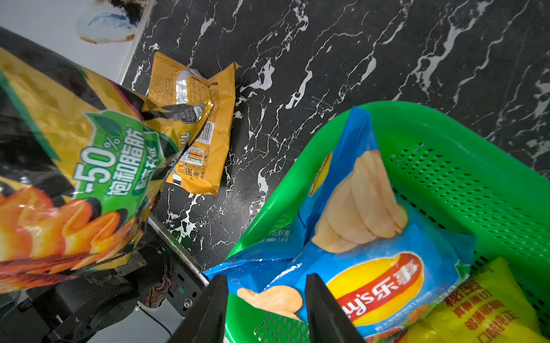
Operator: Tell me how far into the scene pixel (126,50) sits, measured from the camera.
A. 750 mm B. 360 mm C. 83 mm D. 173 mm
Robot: B. 360 mm
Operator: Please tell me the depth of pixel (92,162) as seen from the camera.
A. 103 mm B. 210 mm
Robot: A. 103 mm
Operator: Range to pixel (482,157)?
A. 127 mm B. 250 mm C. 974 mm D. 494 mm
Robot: A. 127 mm
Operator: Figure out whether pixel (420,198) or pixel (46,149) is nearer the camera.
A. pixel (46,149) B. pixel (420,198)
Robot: A. pixel (46,149)
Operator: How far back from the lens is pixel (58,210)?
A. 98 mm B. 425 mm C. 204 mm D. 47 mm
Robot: A. 98 mm
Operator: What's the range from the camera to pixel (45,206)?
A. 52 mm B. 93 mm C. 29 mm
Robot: B. 93 mm
